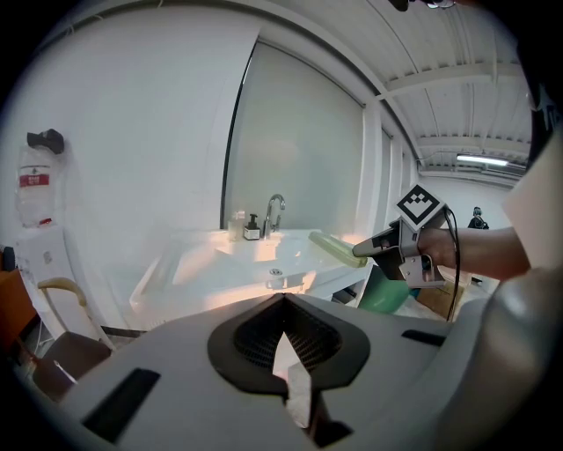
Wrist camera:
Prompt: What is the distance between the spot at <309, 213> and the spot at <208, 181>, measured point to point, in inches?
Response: Estimated: 33.0 inches.

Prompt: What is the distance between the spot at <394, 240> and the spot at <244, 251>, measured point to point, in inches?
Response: Estimated: 24.6 inches.

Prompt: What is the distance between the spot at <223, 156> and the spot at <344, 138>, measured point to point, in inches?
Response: Estimated: 49.7 inches.

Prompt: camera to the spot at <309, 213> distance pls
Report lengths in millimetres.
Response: 1161 millimetres or so.

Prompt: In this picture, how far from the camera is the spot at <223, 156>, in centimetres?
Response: Approximately 61.9 centimetres.

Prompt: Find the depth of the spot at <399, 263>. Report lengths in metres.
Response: 0.180 metres or so.

